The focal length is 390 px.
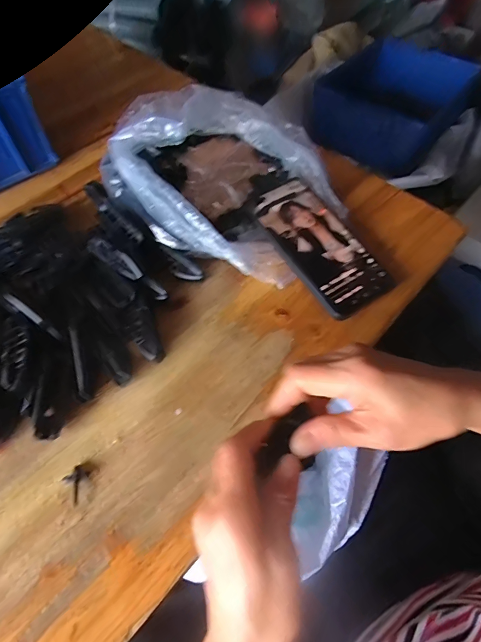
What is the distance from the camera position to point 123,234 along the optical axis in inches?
15.15

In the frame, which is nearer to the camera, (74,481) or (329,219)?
(74,481)

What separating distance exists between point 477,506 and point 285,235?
3.370 ft

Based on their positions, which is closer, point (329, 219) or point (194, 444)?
point (194, 444)

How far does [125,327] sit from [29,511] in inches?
6.19

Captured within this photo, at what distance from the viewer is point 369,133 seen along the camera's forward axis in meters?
0.836

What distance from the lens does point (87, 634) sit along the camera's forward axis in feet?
0.810

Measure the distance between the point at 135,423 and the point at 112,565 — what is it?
0.329 ft

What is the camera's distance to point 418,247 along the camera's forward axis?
427 mm

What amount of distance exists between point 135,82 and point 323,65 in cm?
46.0

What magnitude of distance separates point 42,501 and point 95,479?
0.040 m

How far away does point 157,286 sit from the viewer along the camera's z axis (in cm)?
36.8

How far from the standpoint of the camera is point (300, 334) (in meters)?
0.361

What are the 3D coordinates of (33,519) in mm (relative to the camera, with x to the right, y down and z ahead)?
(-152, 146, 282)

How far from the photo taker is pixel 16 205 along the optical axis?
456 mm

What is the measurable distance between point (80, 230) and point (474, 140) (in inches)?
33.06

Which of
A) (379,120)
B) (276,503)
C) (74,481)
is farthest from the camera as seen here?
(379,120)

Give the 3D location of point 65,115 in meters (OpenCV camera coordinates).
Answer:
(-0.363, -0.426, 0.798)

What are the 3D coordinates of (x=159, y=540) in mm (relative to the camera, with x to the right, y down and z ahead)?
(-58, 157, 276)

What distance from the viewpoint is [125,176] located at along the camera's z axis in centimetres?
40.7

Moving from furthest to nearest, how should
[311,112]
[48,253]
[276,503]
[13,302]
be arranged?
[311,112] > [48,253] > [13,302] > [276,503]

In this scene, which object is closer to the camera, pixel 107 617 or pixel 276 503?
pixel 276 503

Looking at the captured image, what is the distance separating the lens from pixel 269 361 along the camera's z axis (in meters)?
0.348
